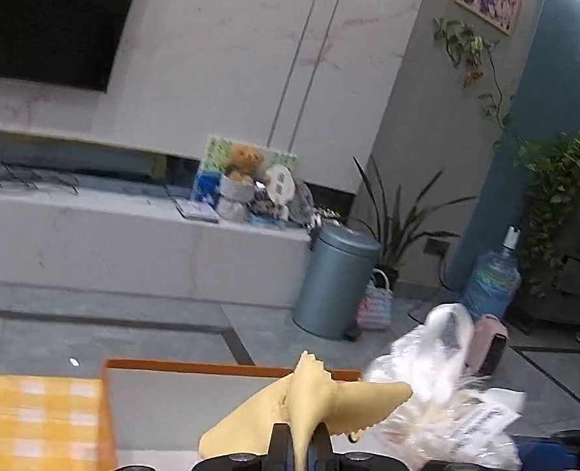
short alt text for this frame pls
A gripper holds a pale yellow cloth over an open box in a living room with plants and a marble-look wall.
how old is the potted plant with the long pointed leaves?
Can't tell from a photo.
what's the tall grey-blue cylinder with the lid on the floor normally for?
Holding rubbish.
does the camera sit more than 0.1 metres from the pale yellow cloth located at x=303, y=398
yes
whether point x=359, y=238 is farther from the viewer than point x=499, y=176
no
